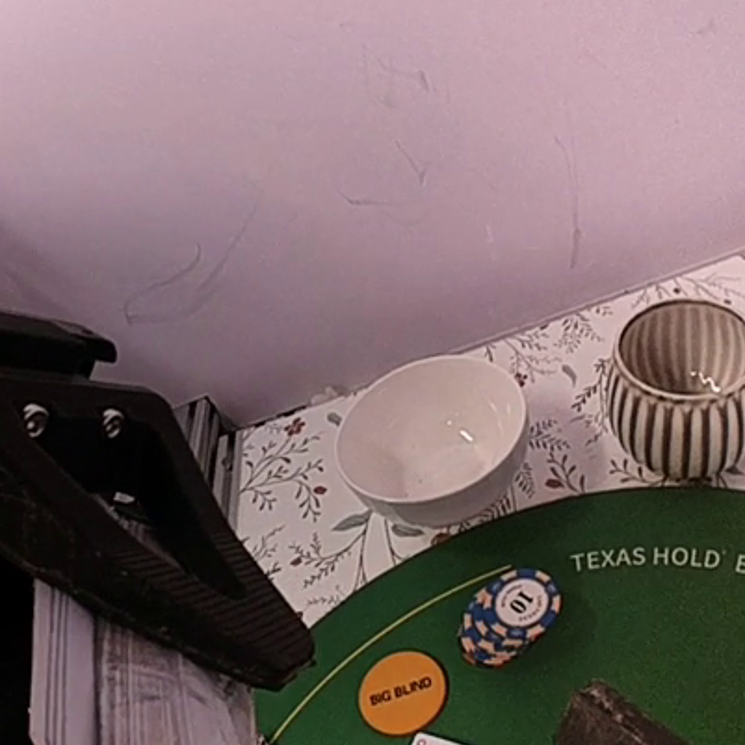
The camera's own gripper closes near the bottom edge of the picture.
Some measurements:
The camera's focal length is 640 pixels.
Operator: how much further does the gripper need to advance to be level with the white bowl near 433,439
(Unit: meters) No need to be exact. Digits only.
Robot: 0.29
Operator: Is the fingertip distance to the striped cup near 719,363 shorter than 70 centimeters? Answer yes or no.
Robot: Yes
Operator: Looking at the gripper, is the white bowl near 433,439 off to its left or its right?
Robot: right
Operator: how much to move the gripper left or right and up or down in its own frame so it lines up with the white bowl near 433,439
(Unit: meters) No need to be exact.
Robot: right 0.09 / down 0.10
